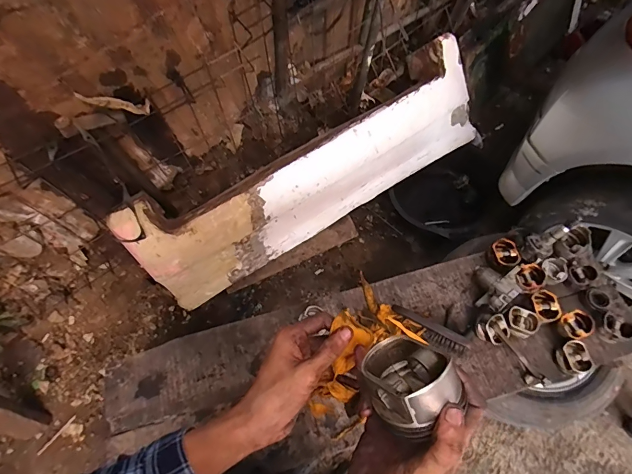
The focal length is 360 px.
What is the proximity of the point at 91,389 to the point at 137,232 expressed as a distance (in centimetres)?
61.4

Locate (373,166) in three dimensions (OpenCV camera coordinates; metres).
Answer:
(0.212, -0.262, 1.345)

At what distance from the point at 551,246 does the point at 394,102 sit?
700mm

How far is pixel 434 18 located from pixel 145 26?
1307 millimetres

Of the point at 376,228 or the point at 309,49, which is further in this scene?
the point at 376,228

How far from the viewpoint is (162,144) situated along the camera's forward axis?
3.608ft

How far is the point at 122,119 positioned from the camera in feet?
2.785

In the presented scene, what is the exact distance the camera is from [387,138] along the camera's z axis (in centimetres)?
130.7

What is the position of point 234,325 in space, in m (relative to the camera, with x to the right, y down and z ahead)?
(-0.199, 0.217, 0.888)

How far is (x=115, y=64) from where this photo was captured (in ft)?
2.638

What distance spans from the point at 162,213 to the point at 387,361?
3.708 ft

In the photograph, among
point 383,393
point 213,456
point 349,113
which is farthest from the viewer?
point 349,113

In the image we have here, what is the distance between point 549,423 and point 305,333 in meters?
0.956

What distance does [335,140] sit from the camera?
4.010 ft

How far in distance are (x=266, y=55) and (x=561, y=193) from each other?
1046 mm

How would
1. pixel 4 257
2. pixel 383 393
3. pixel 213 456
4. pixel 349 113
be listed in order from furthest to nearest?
1. pixel 349 113
2. pixel 4 257
3. pixel 213 456
4. pixel 383 393

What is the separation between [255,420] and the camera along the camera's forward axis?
1.030ft

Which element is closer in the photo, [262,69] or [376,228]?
[262,69]

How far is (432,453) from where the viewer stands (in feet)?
0.803

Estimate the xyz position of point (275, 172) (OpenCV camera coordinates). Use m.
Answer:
(-0.132, -0.210, 1.186)

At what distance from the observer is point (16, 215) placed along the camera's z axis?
99.8 cm

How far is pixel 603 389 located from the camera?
0.986 meters
